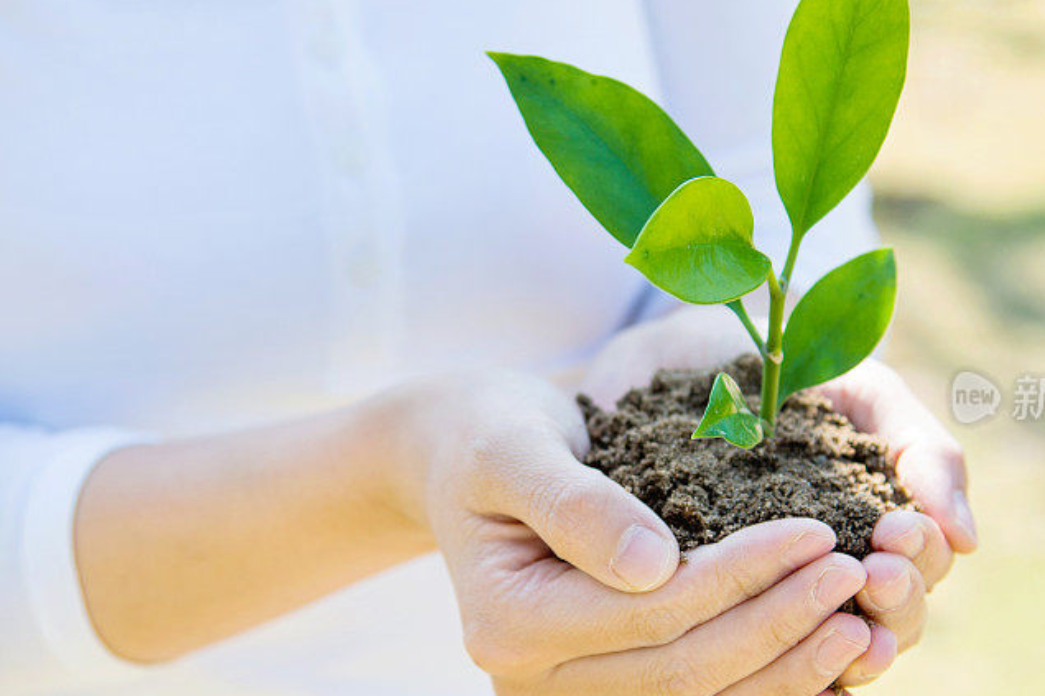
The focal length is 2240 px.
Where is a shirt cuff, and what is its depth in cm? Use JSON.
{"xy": [61, 560], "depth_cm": 62.0}
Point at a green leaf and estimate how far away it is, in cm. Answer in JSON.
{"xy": [838, 76], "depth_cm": 58.4}
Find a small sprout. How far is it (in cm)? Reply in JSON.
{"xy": [713, 209], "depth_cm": 56.3}
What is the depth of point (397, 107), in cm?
65.2
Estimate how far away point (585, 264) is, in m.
0.698
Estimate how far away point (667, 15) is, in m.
0.731
